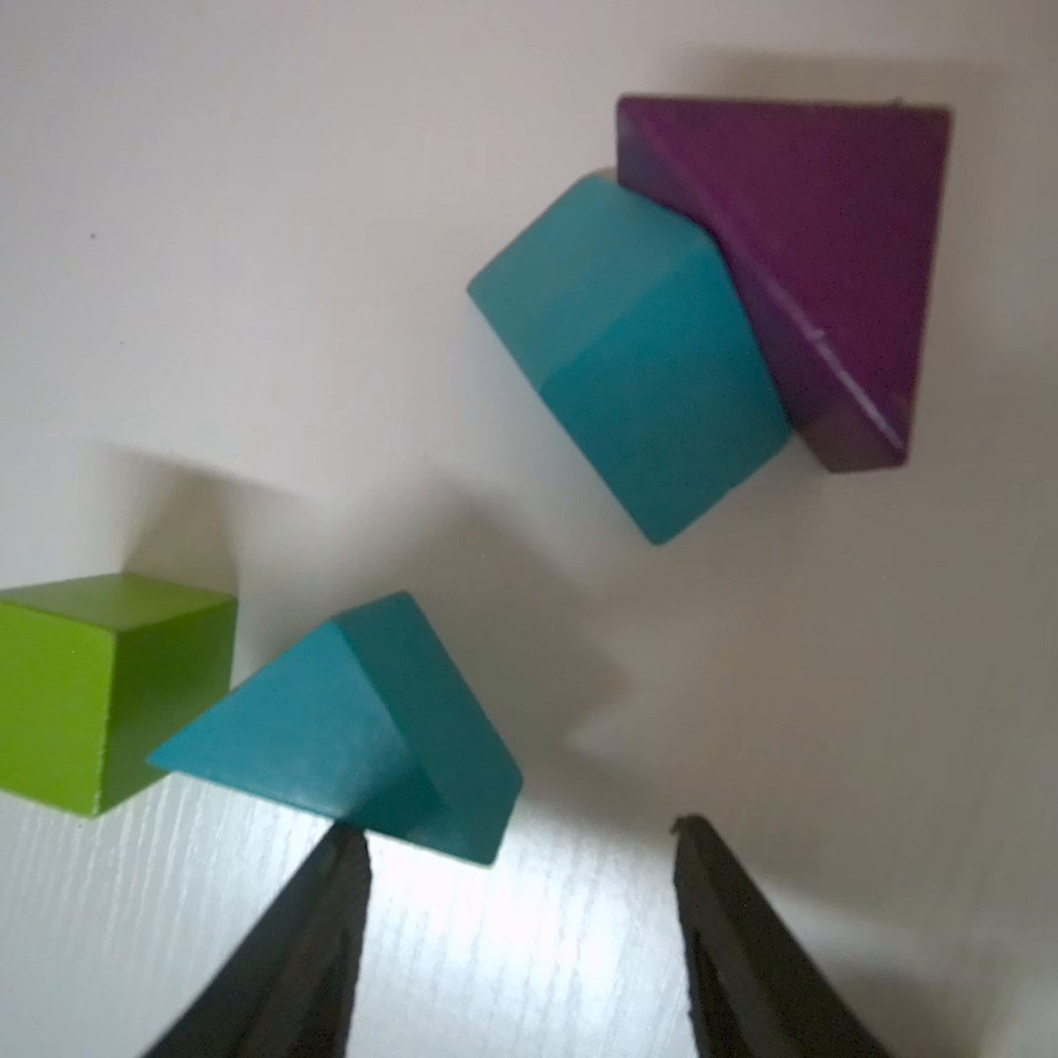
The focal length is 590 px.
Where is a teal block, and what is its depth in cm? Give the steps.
Pixel: (642, 366)
Edges: (553, 414), (730, 280)
Size in pixels = sqrt((730 - 553)**2 + (414 - 280)**2) = 222 px
Physical size ~ 2.9 cm
Depth = focal length * physical size / size in pixels = 590 * 2.9 / 222 = 7.7 cm
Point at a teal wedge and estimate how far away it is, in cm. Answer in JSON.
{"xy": [348, 724], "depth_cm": 8.8}
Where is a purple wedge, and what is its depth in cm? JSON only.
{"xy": [823, 266], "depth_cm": 7.3}
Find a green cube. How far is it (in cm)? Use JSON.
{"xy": [93, 689], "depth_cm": 9.5}
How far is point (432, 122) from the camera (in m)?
0.110
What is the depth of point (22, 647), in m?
0.097
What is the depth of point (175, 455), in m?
0.120
